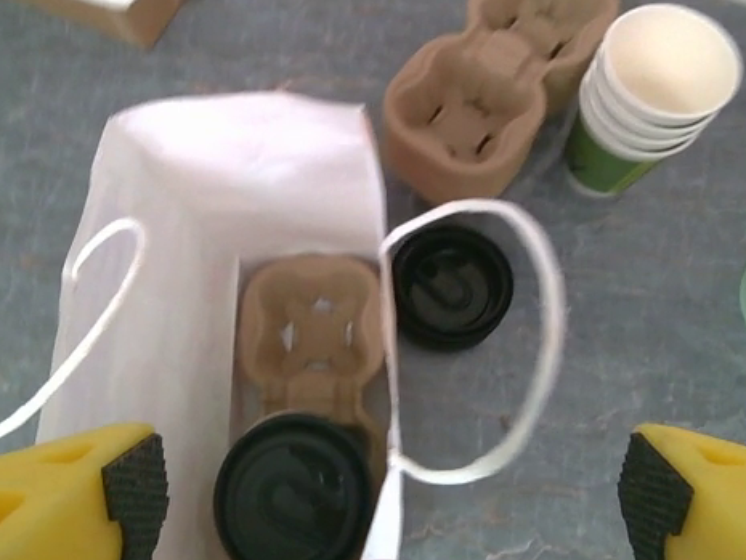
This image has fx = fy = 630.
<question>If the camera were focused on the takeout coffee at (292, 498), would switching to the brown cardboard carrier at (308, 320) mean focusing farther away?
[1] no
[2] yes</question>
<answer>[2]</answer>
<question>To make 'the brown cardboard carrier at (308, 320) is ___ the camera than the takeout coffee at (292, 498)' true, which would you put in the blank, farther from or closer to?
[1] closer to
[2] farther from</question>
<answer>[2]</answer>
